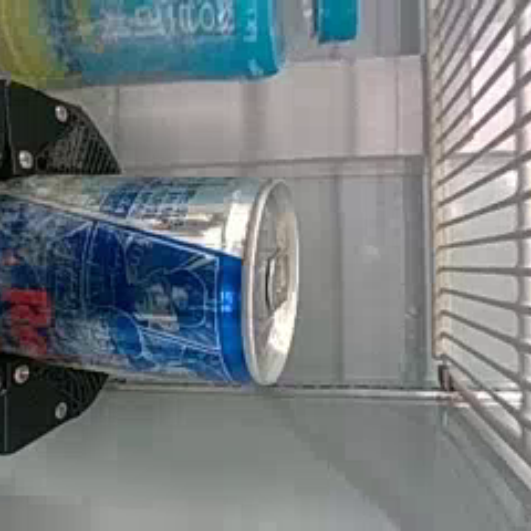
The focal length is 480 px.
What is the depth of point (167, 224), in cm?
11.4
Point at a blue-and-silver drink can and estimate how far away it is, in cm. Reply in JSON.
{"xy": [131, 284], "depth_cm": 11.4}
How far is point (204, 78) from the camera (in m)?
0.27
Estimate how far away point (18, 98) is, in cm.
12.7
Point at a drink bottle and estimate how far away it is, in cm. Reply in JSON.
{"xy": [164, 38], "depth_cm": 25.1}
